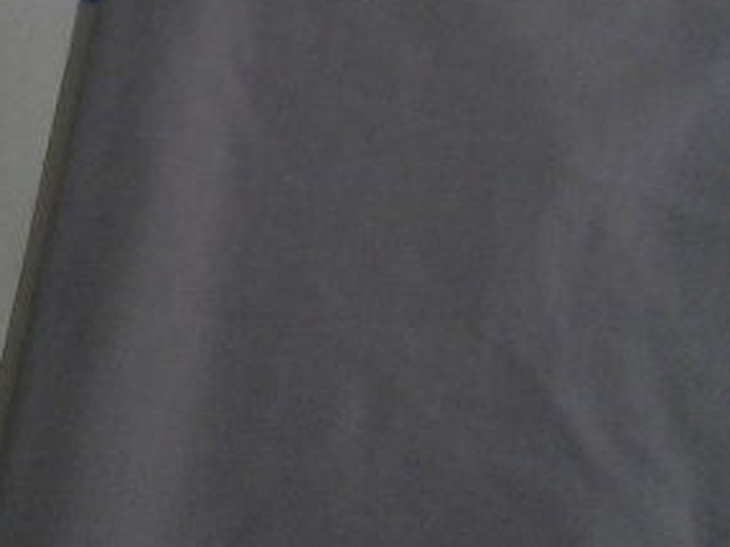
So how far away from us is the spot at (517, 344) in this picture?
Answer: 0.317 m
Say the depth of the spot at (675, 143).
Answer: 0.350 m
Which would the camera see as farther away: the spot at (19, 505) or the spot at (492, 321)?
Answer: the spot at (492, 321)
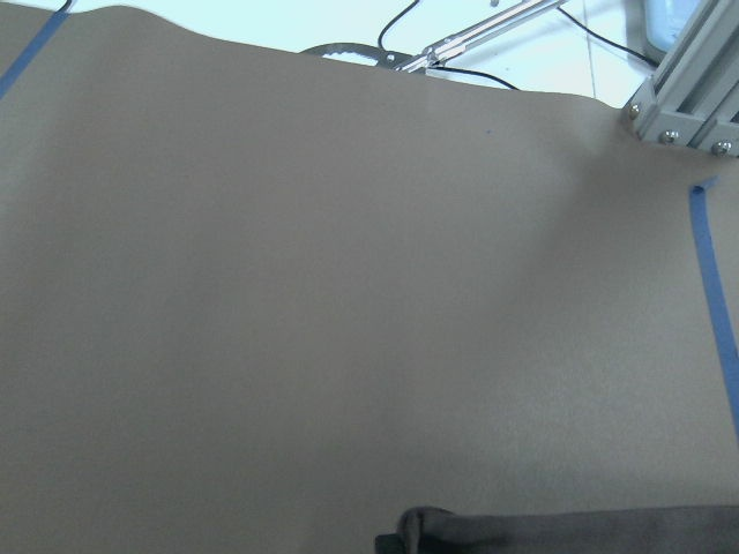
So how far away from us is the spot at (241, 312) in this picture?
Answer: 0.243 m
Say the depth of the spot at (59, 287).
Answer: 0.240 m
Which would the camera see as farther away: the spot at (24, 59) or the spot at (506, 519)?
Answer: the spot at (24, 59)
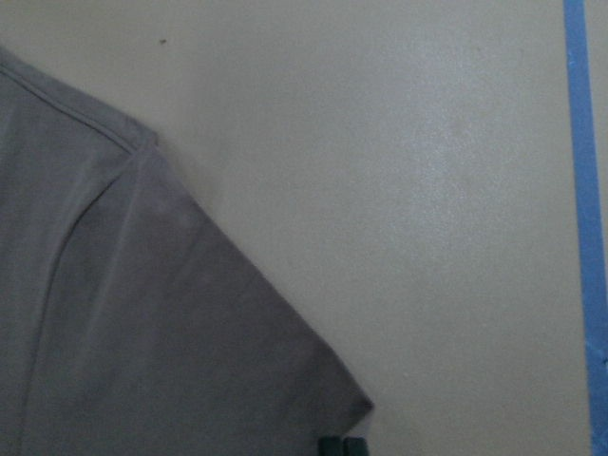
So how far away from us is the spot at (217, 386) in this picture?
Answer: 0.185 m
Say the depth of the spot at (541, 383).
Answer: 0.175 m
